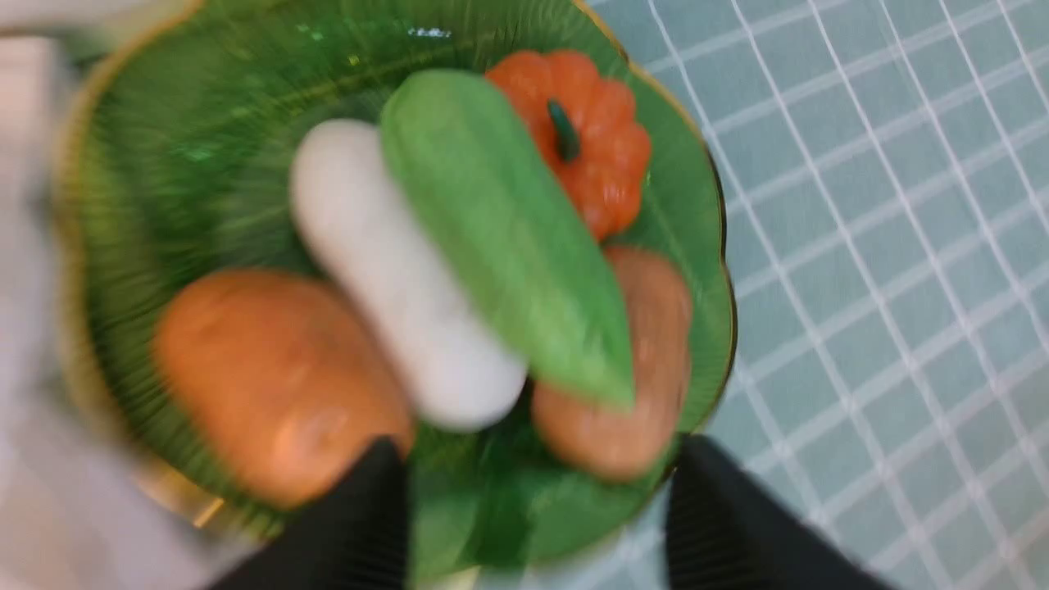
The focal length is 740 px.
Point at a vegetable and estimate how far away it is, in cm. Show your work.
Location: (486, 197)
Edges: (411, 75), (610, 401)
Apparent size = sqrt((610 - 411)^2 + (401 - 75)^2) = 382 px
Real size ≈ 12.3 cm
Depth = focal length * real size / apparent size = 740 * 12.3 / 382 = 23.8 cm
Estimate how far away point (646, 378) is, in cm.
26.9
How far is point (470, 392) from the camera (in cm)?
27.1
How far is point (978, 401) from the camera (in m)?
0.407
